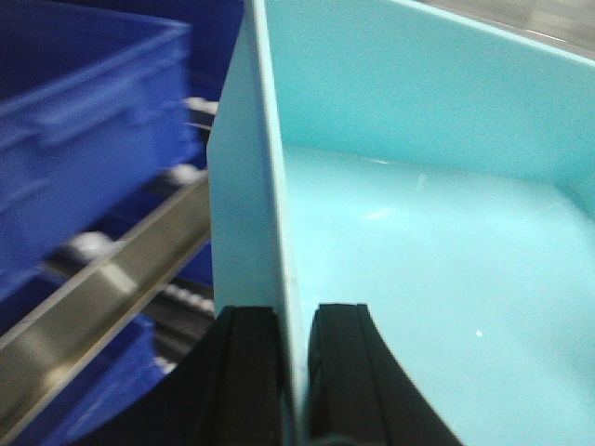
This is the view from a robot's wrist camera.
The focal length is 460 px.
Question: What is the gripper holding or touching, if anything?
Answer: It seems to be at the bin's wall, with a finger on each side

Question: how far away is the bin at pixel [428, 232] from the spot at pixel [501, 97]
(Unit: cm) A rough figure will do.
Answer: 8 cm

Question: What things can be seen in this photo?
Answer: Bins, a metal rail and black gripper fingers

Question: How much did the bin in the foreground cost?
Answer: I can't tell the bin's price from a photo.

Question: Does the camera see the spot at pixel [249, 98] at a greater distance than the spot at pixel [479, 124]?
Answer: No

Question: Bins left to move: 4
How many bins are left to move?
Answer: 4 bins

Question: closer one? the bin at pixel [428, 232] / the spot at pixel [257, 34]
Answer: The spot at pixel [257, 34]

